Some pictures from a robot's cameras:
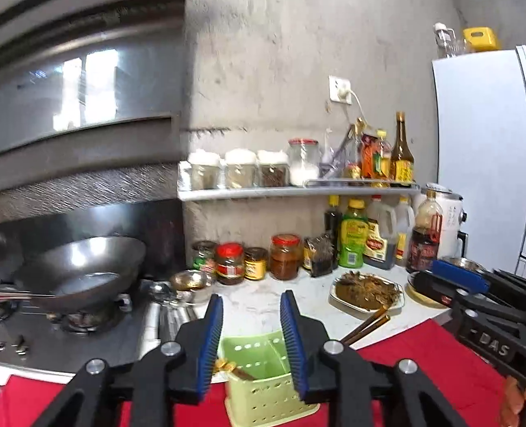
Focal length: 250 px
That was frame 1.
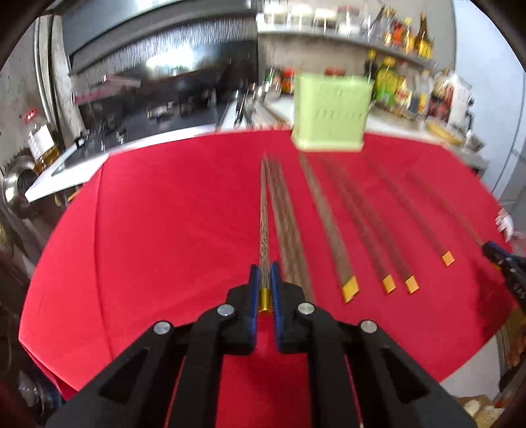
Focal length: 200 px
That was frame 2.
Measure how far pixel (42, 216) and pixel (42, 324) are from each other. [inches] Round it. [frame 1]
Approx. 14 in
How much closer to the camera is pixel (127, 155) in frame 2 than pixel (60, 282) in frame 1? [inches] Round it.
4 in
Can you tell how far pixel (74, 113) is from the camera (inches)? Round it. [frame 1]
Approx. 20 in
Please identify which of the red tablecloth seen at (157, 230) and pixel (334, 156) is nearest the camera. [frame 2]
The red tablecloth seen at (157, 230)
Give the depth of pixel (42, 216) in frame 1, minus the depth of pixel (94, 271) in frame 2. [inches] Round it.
15 in
